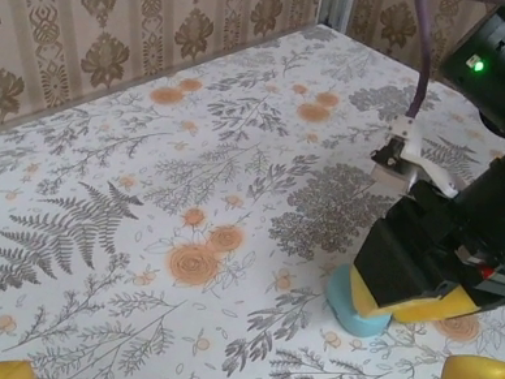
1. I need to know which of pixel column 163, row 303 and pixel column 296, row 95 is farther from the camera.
pixel column 296, row 95
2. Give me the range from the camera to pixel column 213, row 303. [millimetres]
405 millimeters
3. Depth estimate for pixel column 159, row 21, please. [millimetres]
658 millimeters
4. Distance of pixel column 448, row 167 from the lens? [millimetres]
580 millimeters
